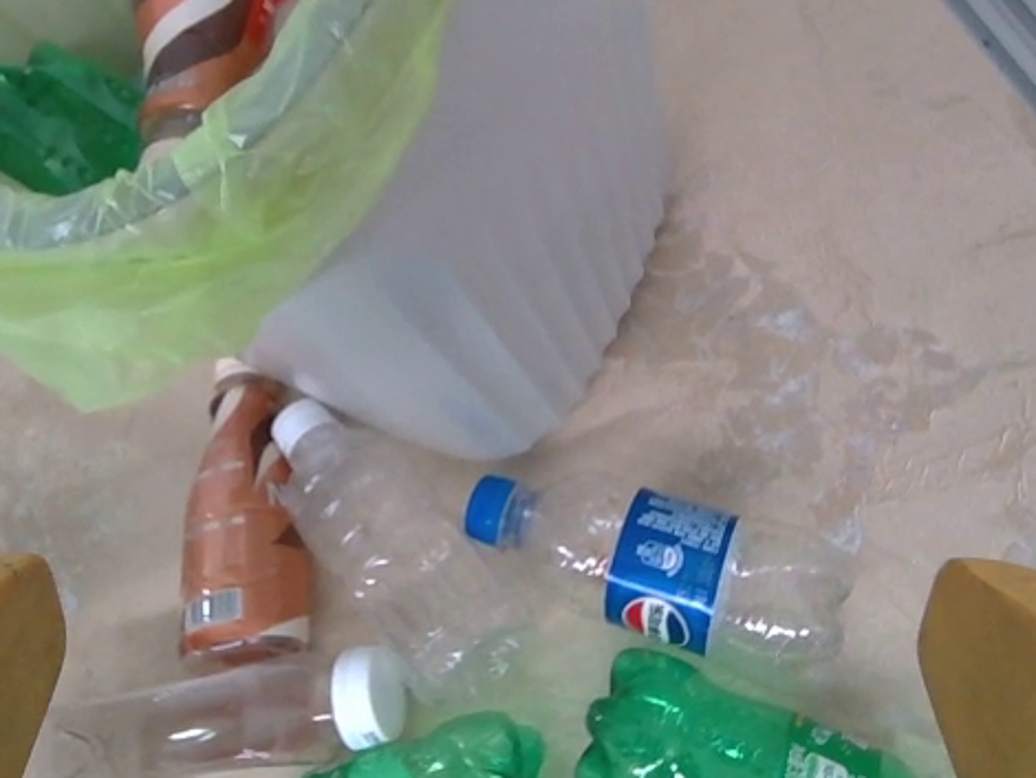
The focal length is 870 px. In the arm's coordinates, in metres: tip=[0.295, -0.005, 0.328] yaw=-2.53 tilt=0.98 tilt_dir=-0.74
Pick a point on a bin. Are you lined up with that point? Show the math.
Bin: at (413, 214)
Where the gripper would land, going straight down: (721, 696)
Offset right in the picture ≈ -0.046 m
Offset up in the picture ≈ 0.103 m
Picture right, in the arm's axes = (cos(yaw), sin(yaw)) = (cos(-2.53), sin(-2.53)) = (-0.819, -0.574)
Picture up, in the arm's axes = (-sin(yaw), cos(yaw)) = (0.574, -0.819)
Move = offset right × picture right + offset up × picture up = -0.046 × (-0.819, -0.574) + 0.103 × (0.574, -0.819) = (0.097, -0.058) m
New position = tip + move = (0.295, -0.005) + (0.097, -0.058) = (0.392, -0.063) m
Length of the move = √(0.097² + (-0.058)²) = 0.113 m
Lined up (within 0.02 m)? 0.113 ≥ 0.02, so no
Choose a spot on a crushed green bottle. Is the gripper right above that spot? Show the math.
Crushed green bottle: at (682, 748)
Where the gripper would land, going straight down: (721, 696)
Offset right in the picture ≈ -0.015 m
Offset up in the picture ≈ -0.018 m
Picture right, in the arm's axes = (cos(yaw), sin(yaw)) = (cos(-2.53), sin(-2.53)) = (-0.819, -0.574)
Picture up, in the arm's axes = (-sin(yaw), cos(yaw)) = (0.574, -0.819)
Move = offset right × picture right + offset up × picture up = -0.015 × (-0.819, -0.574) + (-0.018) × (0.574, -0.819) = (0.002, 0.023) m
New position = tip + move = (0.295, -0.005) + (0.002, 0.023) = (0.297, 0.018) m
Length of the move = √(0.002² + 0.023²) = 0.023 m
Lined up (within 0.02 m)? 0.023 ≥ 0.02, so no
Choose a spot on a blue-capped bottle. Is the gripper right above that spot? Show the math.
Blue-capped bottle: at (702, 578)
Where the gripper would land, going straight down: (721, 696)
Offset right in the picture ≈ -0.001 m
Offset up in the picture ≈ 0.040 m
Picture right, in the arm's axes = (cos(yaw), sin(yaw)) = (cos(-2.53), sin(-2.53)) = (-0.819, -0.574)
Picture up, in the arm's axes = (-sin(yaw), cos(yaw)) = (0.574, -0.819)
Move = offset right × picture right + offset up × picture up = -0.001 × (-0.819, -0.574) + 0.040 × (0.574, -0.819) = (0.024, -0.032) m
New position = tip + move = (0.295, -0.005) + (0.024, -0.032) = (0.319, -0.037) m
Length of the move = √(0.024² + (-0.032)²) = 0.040 m
Lined up (within 0.02 m)? 0.040 ≥ 0.02, so no
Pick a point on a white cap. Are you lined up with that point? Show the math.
White cap: at (369, 677)
Where the gripper would land, going straight down: (721, 696)
Offset right in the picture ≈ -0.143 m
Offset up in the picture ≈ 0.007 m
Picture right, in the arm's axes = (cos(yaw), sin(yaw)) = (cos(-2.53), sin(-2.53)) = (-0.819, -0.574)
Picture up, in the arm's axes = (-sin(yaw), cos(yaw)) = (0.574, -0.819)
Move = offset right × picture right + offset up × picture up = -0.143 × (-0.819, -0.574) + 0.007 × (0.574, -0.819) = (0.121, 0.076) m
New position = tip + move = (0.295, -0.005) + (0.121, 0.076) = (0.416, 0.071) m
Length of the move = √(0.121² + 0.076²) = 0.143 m
Lined up (within 0.02 m)? 0.143 ≥ 0.02, so no
